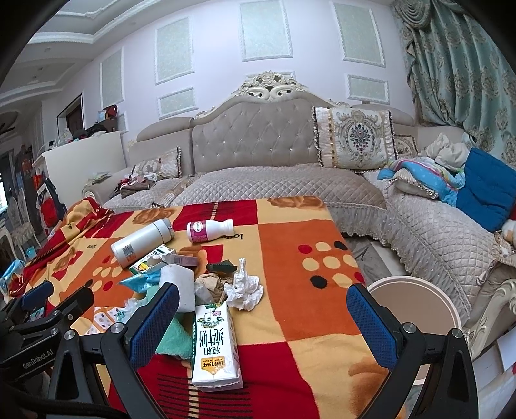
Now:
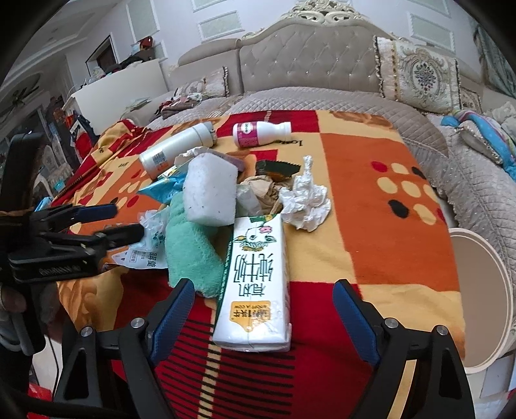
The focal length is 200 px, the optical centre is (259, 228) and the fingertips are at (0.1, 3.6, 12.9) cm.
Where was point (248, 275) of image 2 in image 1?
[208, 342]
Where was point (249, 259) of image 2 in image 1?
[208, 333]
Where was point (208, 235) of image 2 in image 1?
[178, 318]
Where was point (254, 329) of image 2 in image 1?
[217, 372]
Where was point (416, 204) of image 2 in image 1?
[335, 274]
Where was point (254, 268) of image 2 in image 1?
[212, 338]
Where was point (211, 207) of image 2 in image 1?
[180, 301]
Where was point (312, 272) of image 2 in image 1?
[252, 337]
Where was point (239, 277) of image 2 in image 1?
[203, 344]
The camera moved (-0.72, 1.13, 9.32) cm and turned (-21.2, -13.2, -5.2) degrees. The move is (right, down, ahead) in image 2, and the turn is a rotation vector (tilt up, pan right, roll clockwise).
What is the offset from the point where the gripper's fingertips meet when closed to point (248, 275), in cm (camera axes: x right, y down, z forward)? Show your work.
In image 1: (208, 342)
Lens distortion: too large to triangulate
Estimated depth ≈ 14.1 cm
Right of the camera = (x - centre x) · depth / focal length = (248 - 259) · 14.1 / 200 = -0.8 cm
Down from the camera = (y - centre y) · depth / focal length = (275 - 228) · 14.1 / 200 = 3.3 cm
From the fingertips = (right, down, depth) - fingertips = (-0.8, 3.3, 14.1) - (0.1, 3.6, 12.9) = (-0.9, -0.3, 1.2) cm
Between the fingers? maybe
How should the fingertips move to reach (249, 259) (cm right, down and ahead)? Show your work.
In image 1: (208, 333)
Lens distortion: too large to triangulate
Estimated depth ≈ 15.2 cm
Right of the camera = (x - centre x) · depth / focal length = (249 - 259) · 15.2 / 200 = -0.8 cm
Down from the camera = (y - centre y) · depth / focal length = (259 - 228) · 15.2 / 200 = 2.4 cm
From the fingertips = (right, down, depth) - fingertips = (-0.8, 2.4, 15.2) - (0.1, 3.6, 12.9) = (-0.9, -1.2, 2.3) cm
Between the fingers? no
